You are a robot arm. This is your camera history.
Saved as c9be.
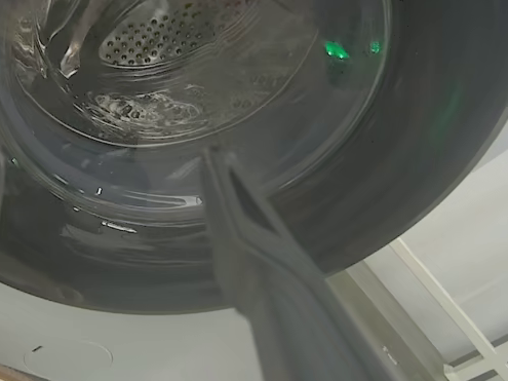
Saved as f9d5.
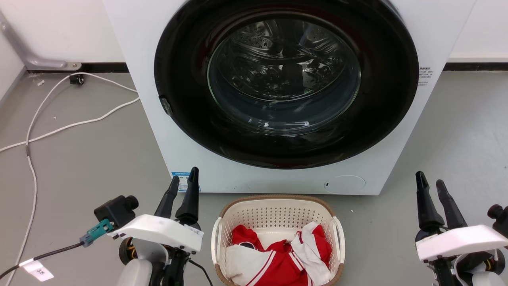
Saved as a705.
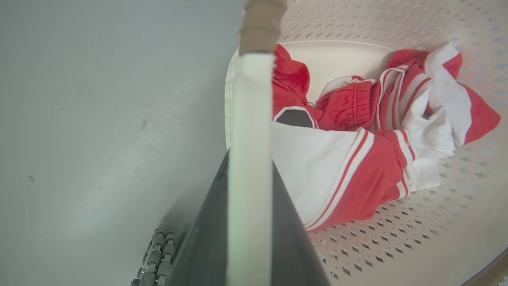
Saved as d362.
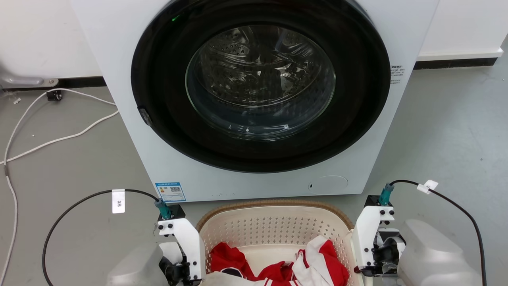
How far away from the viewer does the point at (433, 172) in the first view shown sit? 47.6 cm
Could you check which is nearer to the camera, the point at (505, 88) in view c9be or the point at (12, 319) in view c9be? the point at (505, 88) in view c9be
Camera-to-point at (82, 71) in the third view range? 37.3 cm
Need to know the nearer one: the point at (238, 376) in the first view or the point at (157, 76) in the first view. the point at (157, 76) in the first view
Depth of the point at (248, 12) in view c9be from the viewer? 41.0 cm
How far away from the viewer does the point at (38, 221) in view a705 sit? 38.1 cm
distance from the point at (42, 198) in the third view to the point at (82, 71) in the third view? 27.7 cm
